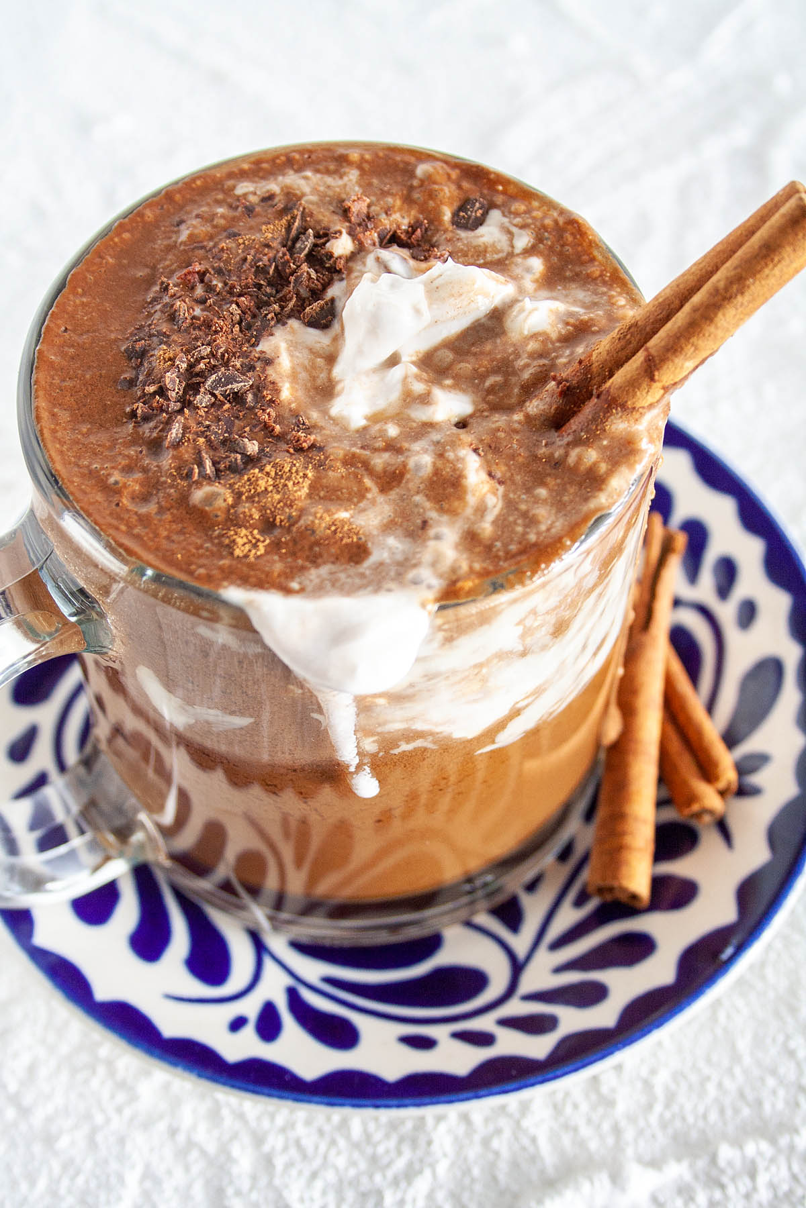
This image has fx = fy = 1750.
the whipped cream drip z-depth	22 cm
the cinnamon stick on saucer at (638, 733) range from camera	30 cm
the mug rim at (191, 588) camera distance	22 cm
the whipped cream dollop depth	25 cm
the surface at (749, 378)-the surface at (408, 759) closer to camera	the surface at (408, 759)
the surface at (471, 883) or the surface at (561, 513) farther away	the surface at (471, 883)
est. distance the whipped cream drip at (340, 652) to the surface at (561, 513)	4 cm
